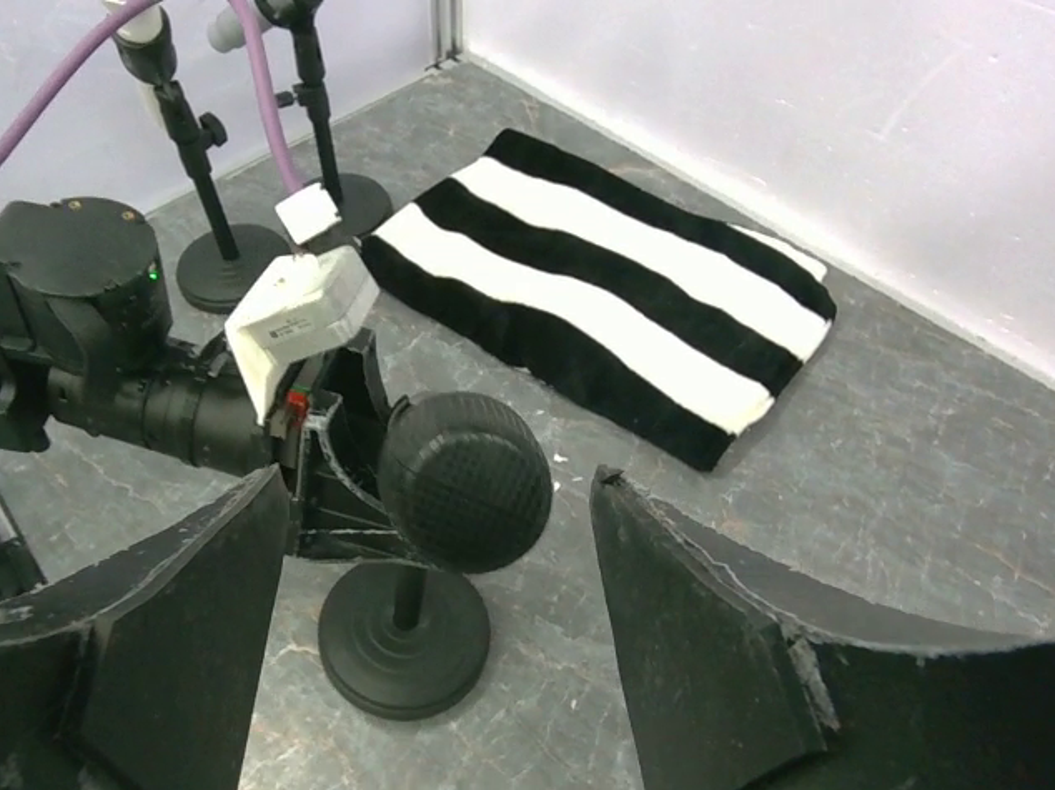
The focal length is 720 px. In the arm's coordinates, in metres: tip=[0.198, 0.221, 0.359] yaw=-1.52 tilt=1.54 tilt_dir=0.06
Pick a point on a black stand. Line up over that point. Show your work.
Black stand: at (403, 627)
Where the gripper would land: (466, 783)
Offset right in the picture ≈ -0.039 m
Offset up in the picture ≈ 0.087 m
Picture right, in the arm's axes = (cos(yaw), sin(yaw)) = (cos(-1.52), sin(-1.52)) = (0.051, -0.999)
Picture up, in the arm's axes = (-sin(yaw), cos(yaw)) = (0.999, 0.051)
Move = offset right × picture right + offset up × picture up = -0.039 × (0.051, -0.999) + 0.087 × (0.999, 0.051) = (0.085, 0.043) m
Goal = tip + move = (0.198, 0.221) + (0.085, 0.043) = (0.283, 0.264) m
Distance to move = √(0.085² + 0.043²) = 0.095 m
Lined up to begin with (within 0.02 m)? 0.095 ≥ 0.02, so no
